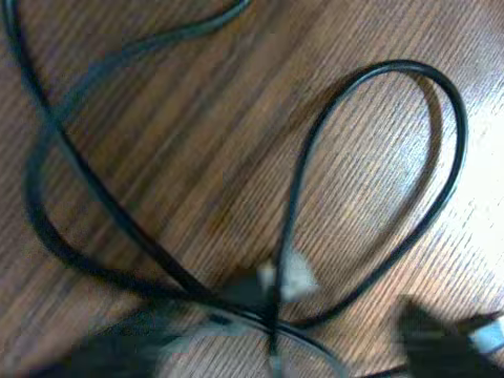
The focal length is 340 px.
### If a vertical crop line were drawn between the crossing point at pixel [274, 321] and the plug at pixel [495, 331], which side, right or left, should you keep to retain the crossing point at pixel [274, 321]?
Left

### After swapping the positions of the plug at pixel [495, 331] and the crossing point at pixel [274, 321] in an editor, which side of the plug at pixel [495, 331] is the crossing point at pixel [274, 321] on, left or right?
Right

